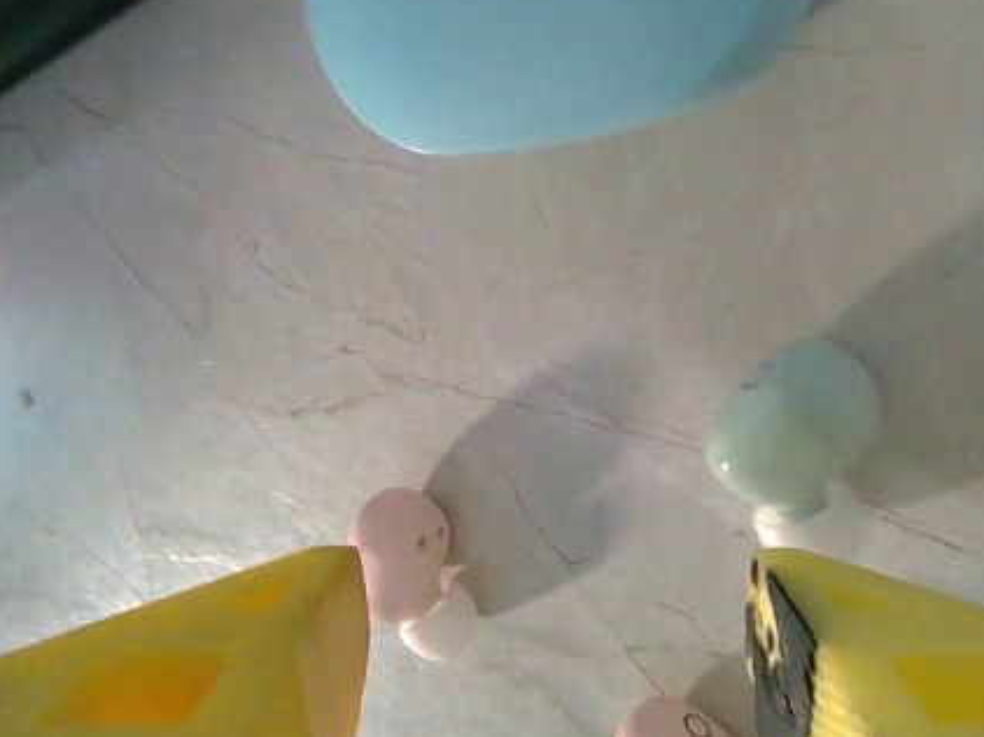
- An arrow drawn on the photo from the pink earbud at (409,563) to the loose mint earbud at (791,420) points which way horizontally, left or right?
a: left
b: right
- b
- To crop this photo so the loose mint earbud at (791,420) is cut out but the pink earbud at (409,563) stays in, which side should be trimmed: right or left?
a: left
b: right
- b
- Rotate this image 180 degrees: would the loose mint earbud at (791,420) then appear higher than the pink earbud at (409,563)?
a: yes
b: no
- b
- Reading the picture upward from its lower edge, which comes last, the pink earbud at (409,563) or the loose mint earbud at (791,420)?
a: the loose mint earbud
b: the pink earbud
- a
